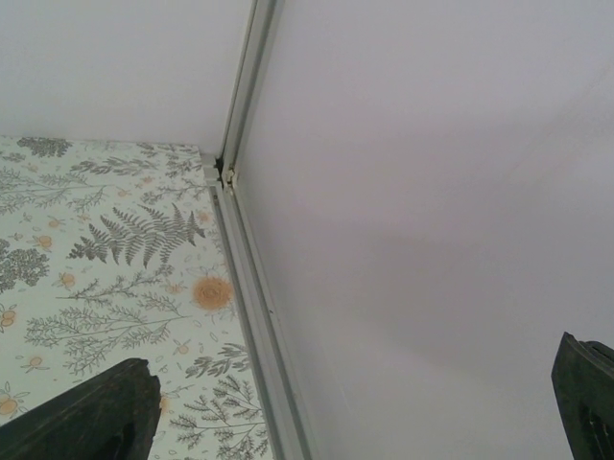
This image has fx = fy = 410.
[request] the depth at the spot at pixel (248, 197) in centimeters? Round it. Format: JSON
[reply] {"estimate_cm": 65}
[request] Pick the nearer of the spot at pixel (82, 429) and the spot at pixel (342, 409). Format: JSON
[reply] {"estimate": "spot at pixel (82, 429)"}
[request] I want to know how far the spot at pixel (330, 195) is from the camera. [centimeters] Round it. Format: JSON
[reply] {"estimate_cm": 42}
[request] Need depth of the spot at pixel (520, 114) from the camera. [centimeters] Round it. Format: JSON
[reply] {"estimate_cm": 22}
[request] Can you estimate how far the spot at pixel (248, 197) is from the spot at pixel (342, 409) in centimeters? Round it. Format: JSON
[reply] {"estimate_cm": 36}
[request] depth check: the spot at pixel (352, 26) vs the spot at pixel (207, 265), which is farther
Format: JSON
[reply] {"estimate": "spot at pixel (207, 265)"}
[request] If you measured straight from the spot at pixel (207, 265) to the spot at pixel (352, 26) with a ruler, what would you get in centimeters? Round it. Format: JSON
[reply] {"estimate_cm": 33}
